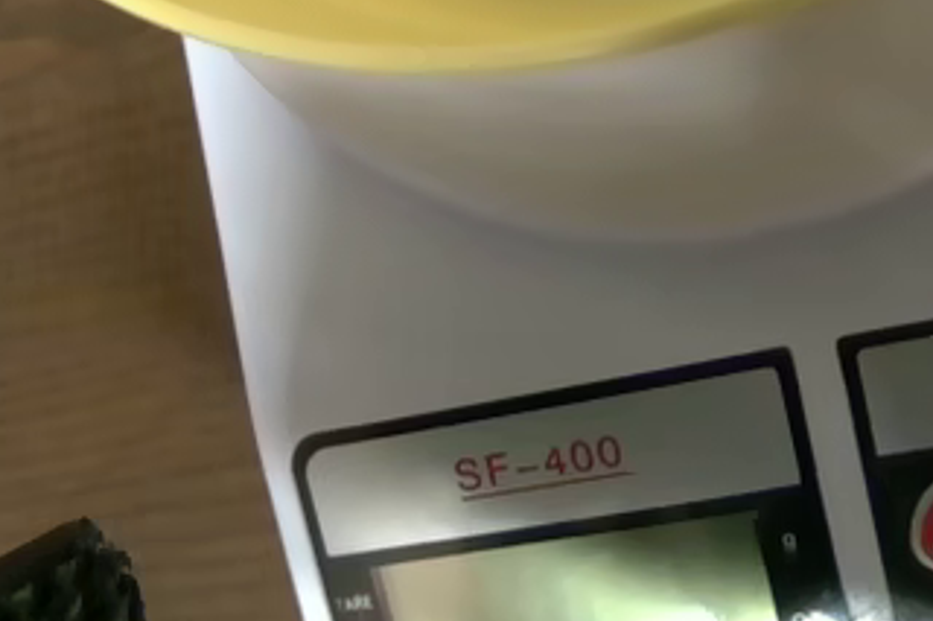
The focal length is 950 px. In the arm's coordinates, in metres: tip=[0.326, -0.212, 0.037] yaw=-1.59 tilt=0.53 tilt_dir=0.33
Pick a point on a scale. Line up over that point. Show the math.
Scale: at (666, 465)
Where the gripper would land: (604, 526)
Error right in the picture ≈ 0.008 m
Error up in the picture ≈ 0.009 m
Picture right, in the arm's axes = (cos(yaw), sin(yaw)) = (cos(-1.59), sin(-1.59)) = (-0.019, -1.000)
Picture up, in the arm's axes = (-sin(yaw), cos(yaw)) = (1.000, -0.019)
Move = error right · picture right + error up · picture up = 0.008 · (-0.019, -1.000) + 0.009 · (1.000, -0.019) = (0.009, -0.008) m
Target = tip + move = (0.326, -0.212) + (0.009, -0.008) = (0.335, -0.220) m
Length of the move = √(0.009² + (-0.008)²) = 0.012 m
Already lined up (within 0.02 m)? 0.012 < 0.02, so yes
